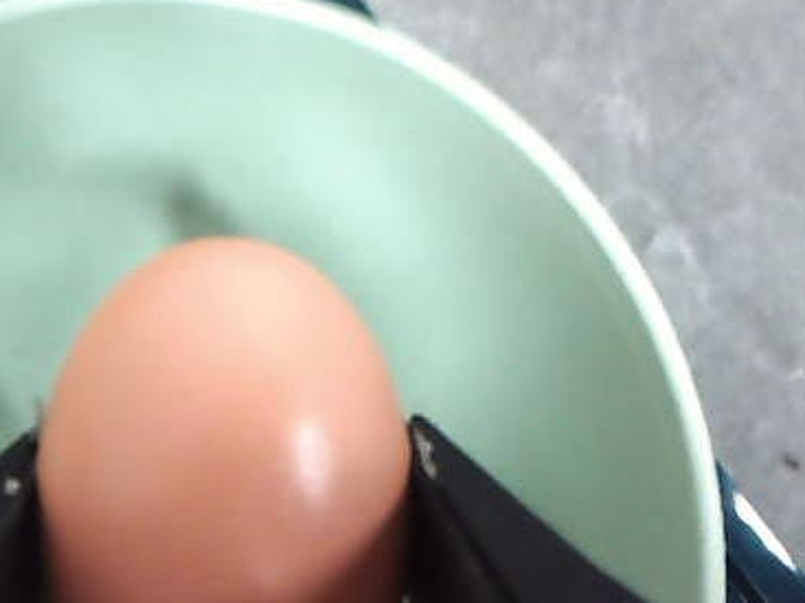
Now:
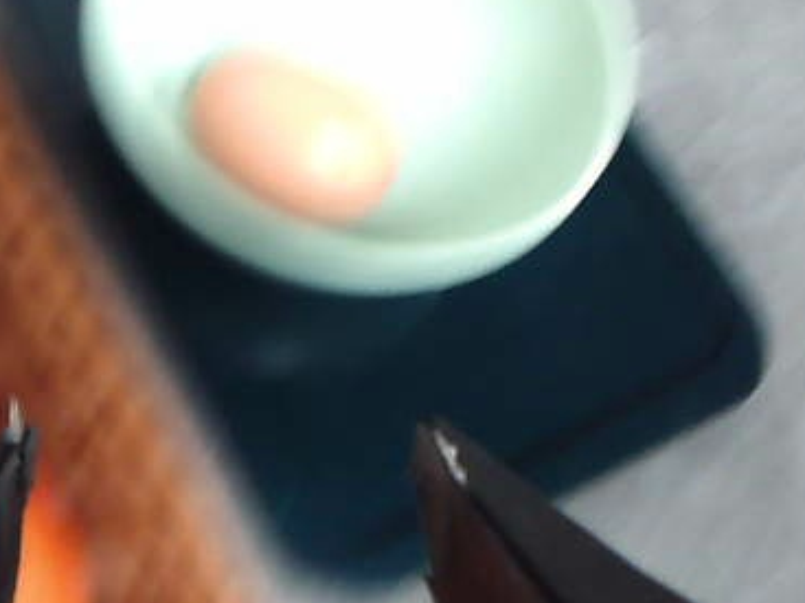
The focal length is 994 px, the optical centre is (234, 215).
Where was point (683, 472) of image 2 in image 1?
out of view
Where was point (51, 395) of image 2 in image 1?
out of view
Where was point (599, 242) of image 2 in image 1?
out of view
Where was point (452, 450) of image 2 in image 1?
on the gripper
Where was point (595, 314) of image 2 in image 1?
out of view
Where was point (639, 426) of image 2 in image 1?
out of view
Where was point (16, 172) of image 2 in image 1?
out of view
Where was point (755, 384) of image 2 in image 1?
out of view
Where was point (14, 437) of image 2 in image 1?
on the gripper
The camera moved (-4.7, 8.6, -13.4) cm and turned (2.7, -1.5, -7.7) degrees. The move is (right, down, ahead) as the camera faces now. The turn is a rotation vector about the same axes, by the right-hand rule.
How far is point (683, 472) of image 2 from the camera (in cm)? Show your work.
In image 1: out of view, so can't triangulate
Estimated depth ≈ 29.1 cm
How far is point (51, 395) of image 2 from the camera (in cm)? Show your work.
In image 1: out of view, so can't triangulate
Estimated depth ≈ 21.8 cm
